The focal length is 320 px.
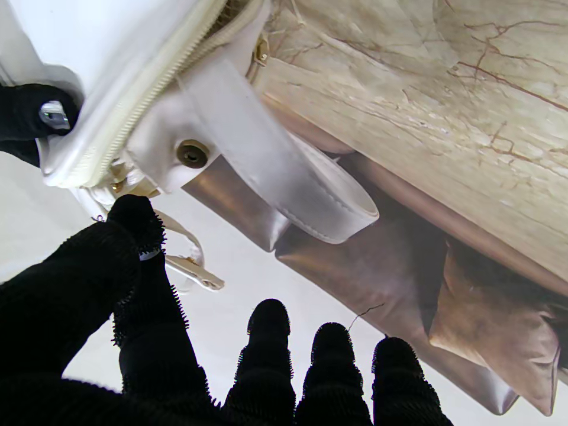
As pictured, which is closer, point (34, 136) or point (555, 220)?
point (34, 136)

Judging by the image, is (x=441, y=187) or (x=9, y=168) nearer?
(x=441, y=187)

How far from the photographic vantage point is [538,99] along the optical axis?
165 mm

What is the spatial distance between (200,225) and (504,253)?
48.2 cm

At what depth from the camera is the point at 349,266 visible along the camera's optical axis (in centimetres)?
52.3

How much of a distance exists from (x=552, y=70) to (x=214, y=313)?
0.507m

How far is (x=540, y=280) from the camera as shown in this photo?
19.46 inches

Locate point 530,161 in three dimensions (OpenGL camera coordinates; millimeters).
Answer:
(164, 34, -227)

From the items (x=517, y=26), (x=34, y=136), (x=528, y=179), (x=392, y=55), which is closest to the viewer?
(x=517, y=26)

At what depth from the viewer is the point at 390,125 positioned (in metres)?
0.331

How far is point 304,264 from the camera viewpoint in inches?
20.87

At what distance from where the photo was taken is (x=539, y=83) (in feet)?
0.507

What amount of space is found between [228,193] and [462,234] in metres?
0.379

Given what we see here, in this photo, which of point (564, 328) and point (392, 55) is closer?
point (392, 55)

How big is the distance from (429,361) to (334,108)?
39.4 centimetres

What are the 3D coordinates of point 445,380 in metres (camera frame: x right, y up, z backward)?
(0.239, -0.249, -0.486)

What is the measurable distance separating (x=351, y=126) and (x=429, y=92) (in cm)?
21.1

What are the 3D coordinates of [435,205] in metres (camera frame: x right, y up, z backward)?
(0.236, 0.012, -0.522)

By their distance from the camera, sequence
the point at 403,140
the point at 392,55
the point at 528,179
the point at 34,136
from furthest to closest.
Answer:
the point at 403,140 → the point at 528,179 → the point at 392,55 → the point at 34,136

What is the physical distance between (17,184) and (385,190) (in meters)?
0.696

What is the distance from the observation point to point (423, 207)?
0.525 meters

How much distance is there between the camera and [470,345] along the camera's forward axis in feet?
1.608

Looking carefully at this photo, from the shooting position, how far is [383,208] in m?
0.532
